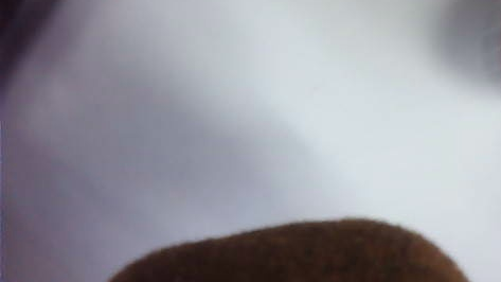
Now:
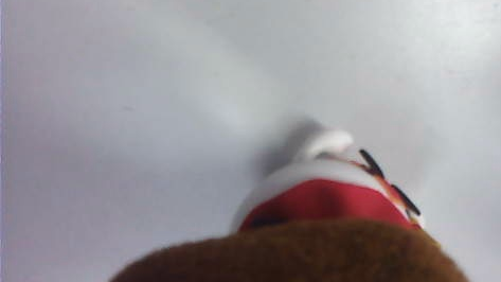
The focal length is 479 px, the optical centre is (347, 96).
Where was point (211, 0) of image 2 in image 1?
out of view
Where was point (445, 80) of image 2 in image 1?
out of view
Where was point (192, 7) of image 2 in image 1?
out of view
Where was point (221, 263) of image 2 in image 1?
on the gripper
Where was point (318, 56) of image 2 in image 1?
out of view
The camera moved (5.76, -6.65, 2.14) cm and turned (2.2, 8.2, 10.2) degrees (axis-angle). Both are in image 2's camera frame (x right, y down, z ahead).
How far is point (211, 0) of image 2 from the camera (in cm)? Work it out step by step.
In image 1: out of view, so can't triangulate
Depth ≈ 15.2 cm
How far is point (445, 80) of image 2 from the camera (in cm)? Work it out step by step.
In image 1: out of view, so can't triangulate
Depth ≈ 16.5 cm
